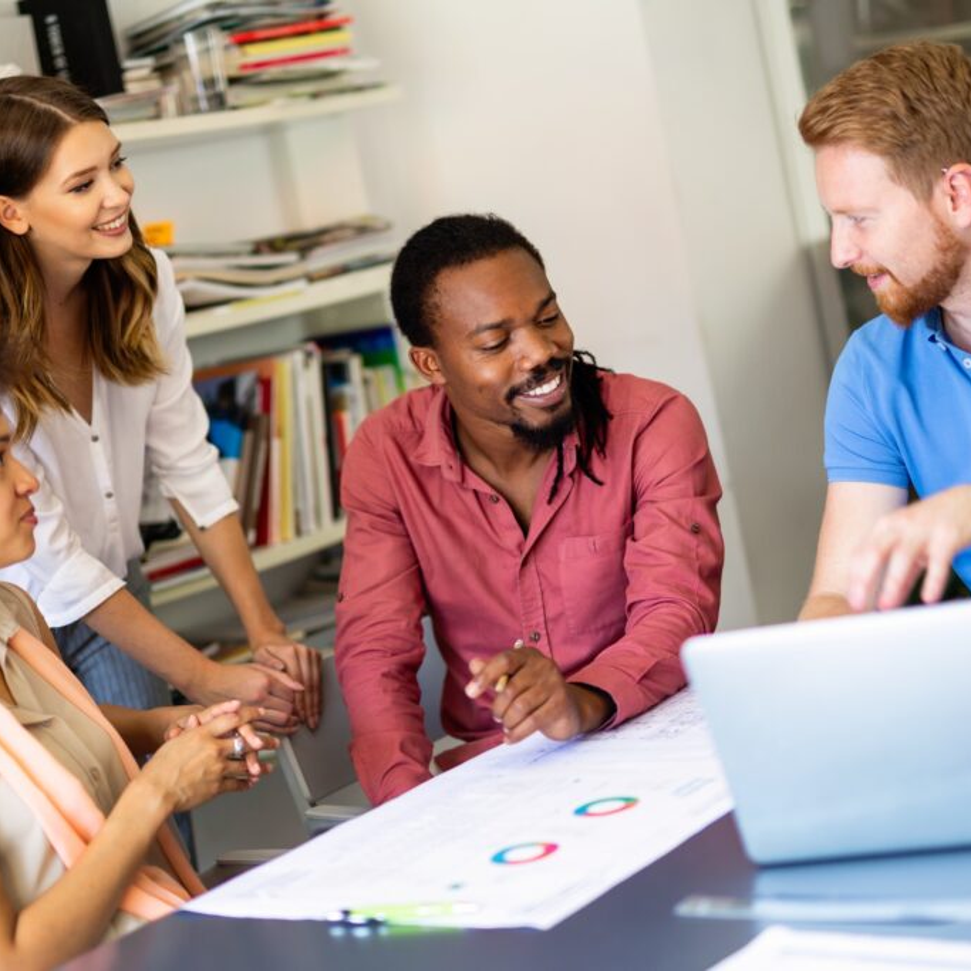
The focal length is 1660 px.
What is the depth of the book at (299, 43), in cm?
319.9
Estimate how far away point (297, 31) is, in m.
3.19
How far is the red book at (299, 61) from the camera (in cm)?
319.9
